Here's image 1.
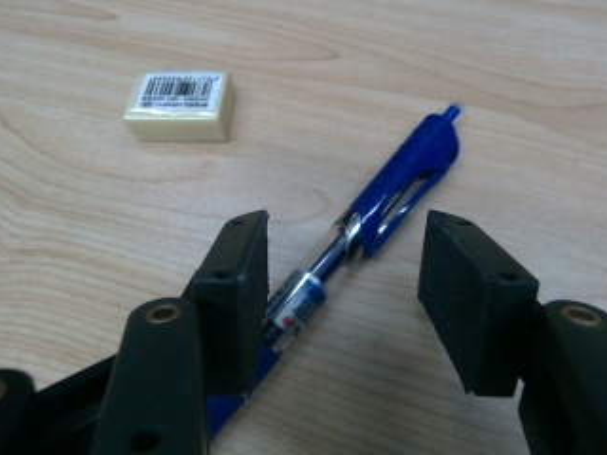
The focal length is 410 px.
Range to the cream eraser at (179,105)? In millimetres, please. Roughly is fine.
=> 133
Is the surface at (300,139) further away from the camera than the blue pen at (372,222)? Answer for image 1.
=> yes
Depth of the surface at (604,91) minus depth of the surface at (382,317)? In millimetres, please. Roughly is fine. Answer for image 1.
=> 29
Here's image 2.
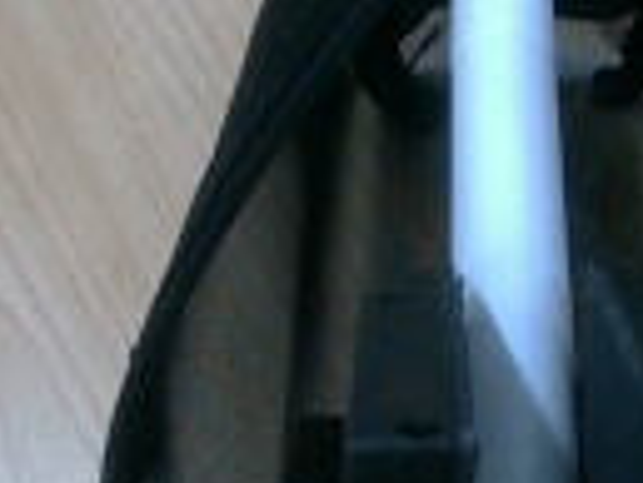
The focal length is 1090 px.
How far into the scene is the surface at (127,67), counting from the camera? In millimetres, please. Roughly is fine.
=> 235
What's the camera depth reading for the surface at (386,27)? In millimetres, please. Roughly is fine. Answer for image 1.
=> 161
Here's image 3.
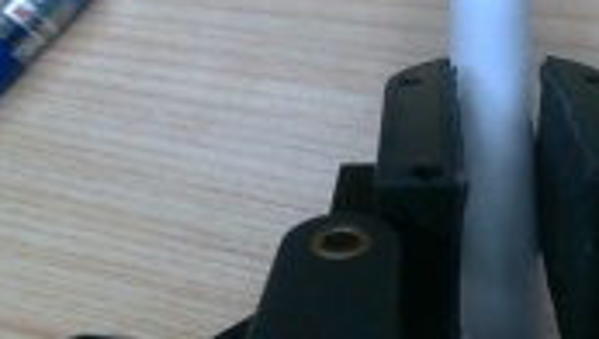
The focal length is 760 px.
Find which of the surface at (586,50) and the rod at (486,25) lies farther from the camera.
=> surface at (586,50)
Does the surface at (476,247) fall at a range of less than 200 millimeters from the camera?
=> yes
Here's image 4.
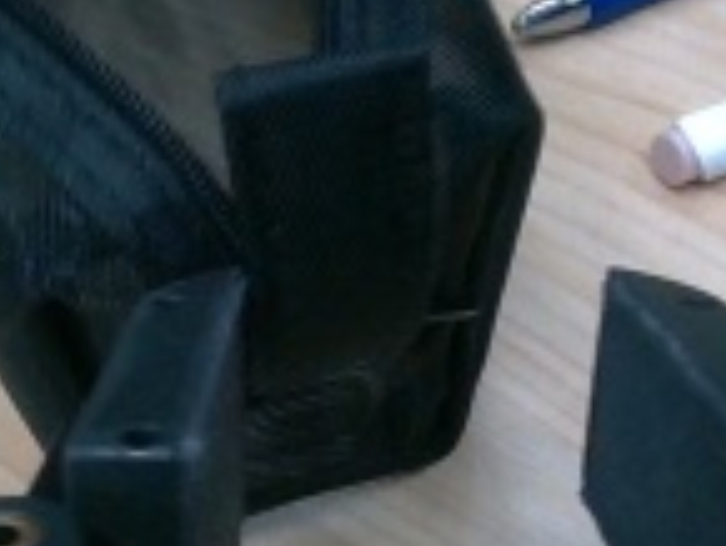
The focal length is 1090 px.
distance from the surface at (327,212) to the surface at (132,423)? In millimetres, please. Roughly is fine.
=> 32
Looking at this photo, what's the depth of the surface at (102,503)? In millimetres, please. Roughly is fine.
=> 69
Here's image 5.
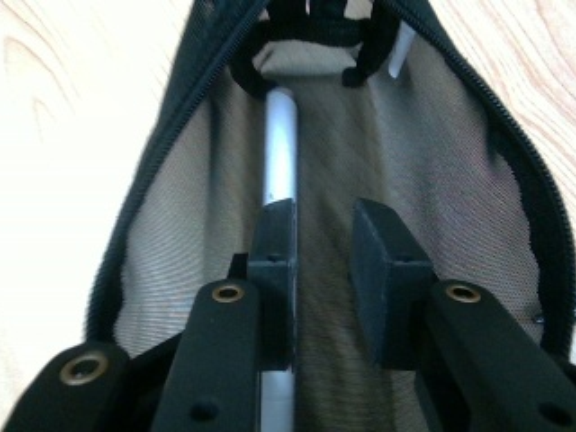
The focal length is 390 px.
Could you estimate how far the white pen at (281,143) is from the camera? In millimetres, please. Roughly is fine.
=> 152
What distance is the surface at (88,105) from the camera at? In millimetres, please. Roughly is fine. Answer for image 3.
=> 158
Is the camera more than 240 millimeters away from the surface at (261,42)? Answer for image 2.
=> no
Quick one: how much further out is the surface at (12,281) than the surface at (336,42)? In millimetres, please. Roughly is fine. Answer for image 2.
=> 81
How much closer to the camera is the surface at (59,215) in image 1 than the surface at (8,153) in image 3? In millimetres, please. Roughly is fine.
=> 25
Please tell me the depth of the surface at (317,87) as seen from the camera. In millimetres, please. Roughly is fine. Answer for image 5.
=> 173
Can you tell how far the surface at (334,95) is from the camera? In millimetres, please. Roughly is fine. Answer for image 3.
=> 146
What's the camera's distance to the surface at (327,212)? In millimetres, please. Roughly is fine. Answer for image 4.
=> 97
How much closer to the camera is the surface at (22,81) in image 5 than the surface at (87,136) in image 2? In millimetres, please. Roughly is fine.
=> 48
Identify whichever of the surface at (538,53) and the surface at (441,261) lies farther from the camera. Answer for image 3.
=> surface at (538,53)
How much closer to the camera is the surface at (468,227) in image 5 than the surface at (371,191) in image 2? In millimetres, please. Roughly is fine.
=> 56
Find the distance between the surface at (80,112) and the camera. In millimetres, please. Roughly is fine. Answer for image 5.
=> 174
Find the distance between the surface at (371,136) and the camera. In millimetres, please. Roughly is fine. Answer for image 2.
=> 216
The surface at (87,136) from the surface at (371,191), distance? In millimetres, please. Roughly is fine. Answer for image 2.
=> 61
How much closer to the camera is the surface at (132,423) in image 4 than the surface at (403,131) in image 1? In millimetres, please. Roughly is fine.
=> 66
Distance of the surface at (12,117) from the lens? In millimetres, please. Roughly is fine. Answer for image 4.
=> 103
